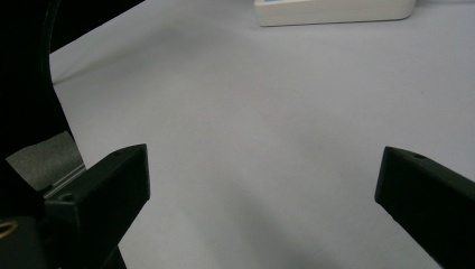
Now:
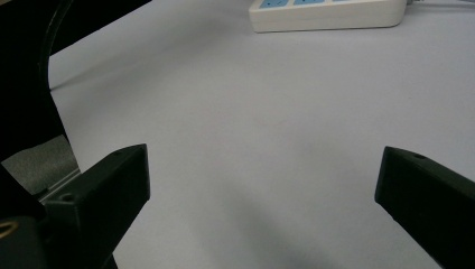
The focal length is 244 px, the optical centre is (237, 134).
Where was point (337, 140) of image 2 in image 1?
[346, 136]
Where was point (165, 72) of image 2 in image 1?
[168, 67]
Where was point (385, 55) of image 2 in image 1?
[395, 49]
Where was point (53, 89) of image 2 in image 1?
[55, 83]
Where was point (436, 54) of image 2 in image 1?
[448, 47]
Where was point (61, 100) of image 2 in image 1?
[64, 94]
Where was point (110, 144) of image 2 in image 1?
[114, 139]
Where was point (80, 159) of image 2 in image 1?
[84, 155]
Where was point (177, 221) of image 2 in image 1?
[184, 218]
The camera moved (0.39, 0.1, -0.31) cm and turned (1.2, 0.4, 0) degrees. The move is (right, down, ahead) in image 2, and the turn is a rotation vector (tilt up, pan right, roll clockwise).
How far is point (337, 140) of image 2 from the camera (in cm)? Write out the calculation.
In image 1: (346, 136)
Lens distortion: small
Without the rotation = (346, 136) rotated by (-1.2, -0.4, 0) degrees = (344, 141)
Disparity in x = 344 − 337 = 7 px, too small to triangulate
Estimated depth ≈ 17.7 cm
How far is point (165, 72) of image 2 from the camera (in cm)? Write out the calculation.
In image 1: (168, 67)
Lens distortion: small
Without the rotation = (168, 67) rotated by (-1.2, -0.4, 0) degrees = (167, 72)
Disparity in x = 167 − 165 = 2 px, too small to triangulate
Estimated depth ≈ 31.8 cm
